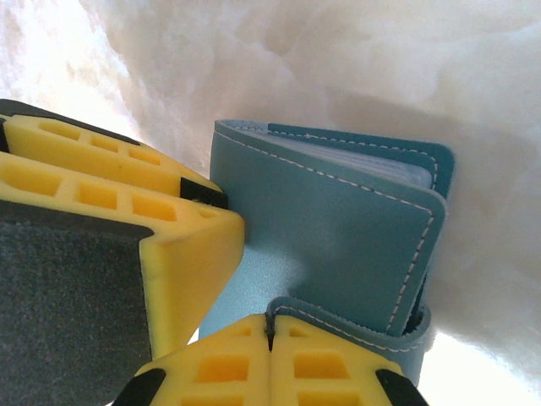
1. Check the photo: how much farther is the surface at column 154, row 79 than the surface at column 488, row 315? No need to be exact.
Around 6 centimeters, I think.
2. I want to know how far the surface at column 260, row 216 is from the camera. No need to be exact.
Close to 10 centimeters.
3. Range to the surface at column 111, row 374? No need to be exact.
The surface at column 111, row 374 sits about 7 centimeters away.
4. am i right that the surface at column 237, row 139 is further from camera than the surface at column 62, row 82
nope
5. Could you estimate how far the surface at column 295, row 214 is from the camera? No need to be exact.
I'd estimate 9 centimeters.
